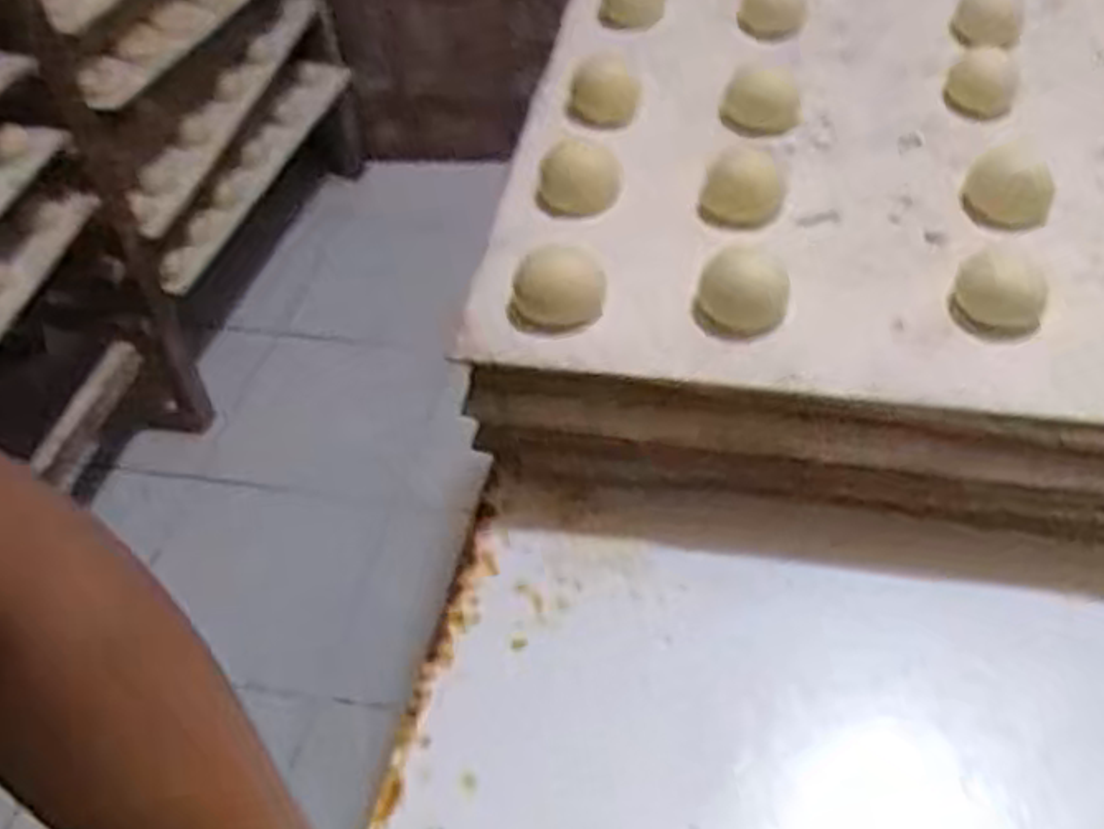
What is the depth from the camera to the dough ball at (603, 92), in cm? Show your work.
Edges: (605, 55), (605, 130)
Actual size parallel to the image plane: about 4.8 cm
Size in the image = 130 - 55 = 75 px
Focal length: about 1120 px
Distance from the camera = focal length * actual size / size in the image = 1120 * 4.8 / 75 = 71.7 cm
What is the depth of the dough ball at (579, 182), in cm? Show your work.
Edges: (537, 176), (621, 176)
Actual size parallel to the image plane: about 5.0 cm
Size in the image = 621 - 537 = 84 px
Distance from the camera = focal length * actual size / size in the image = 1120 * 5.0 / 84 = 66.7 cm
